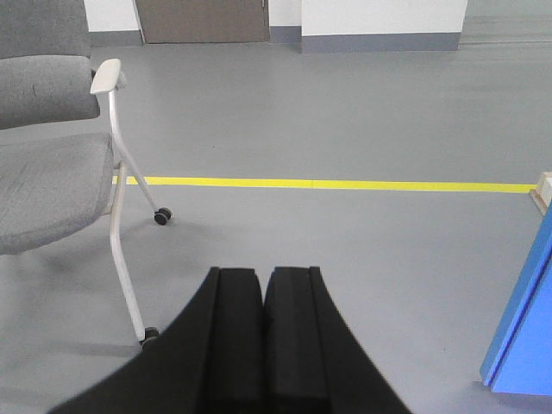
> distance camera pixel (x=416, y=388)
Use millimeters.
I'd say 986 millimeters.
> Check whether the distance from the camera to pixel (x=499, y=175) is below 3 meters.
yes
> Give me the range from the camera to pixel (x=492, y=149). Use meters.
I'd say 1.772 meters.
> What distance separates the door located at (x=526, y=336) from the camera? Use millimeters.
It's roughly 825 millimeters from the lens.
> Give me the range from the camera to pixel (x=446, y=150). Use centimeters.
178.9 centimeters from the camera.
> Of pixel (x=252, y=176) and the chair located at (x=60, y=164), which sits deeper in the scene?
The farther one is pixel (x=252, y=176).
